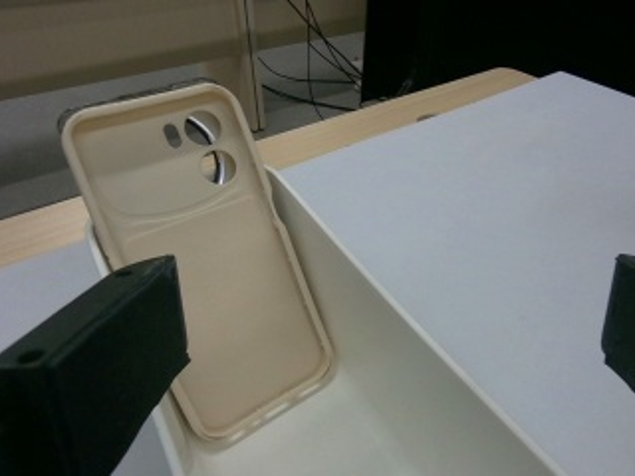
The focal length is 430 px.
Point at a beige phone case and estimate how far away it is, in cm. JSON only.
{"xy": [159, 145], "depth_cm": 21.0}
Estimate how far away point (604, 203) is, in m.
0.40
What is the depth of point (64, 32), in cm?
128.2
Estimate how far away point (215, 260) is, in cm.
22.0
